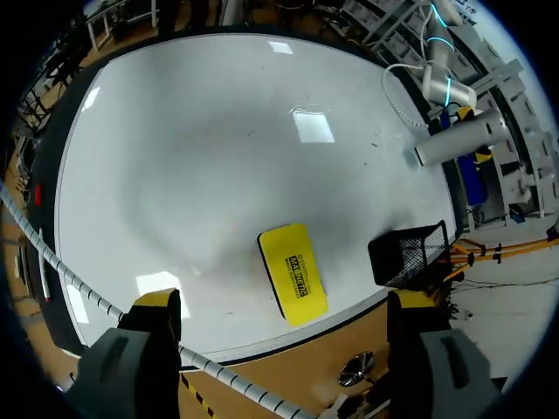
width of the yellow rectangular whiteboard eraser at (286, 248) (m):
0.05
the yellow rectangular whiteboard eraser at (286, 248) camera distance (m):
0.19
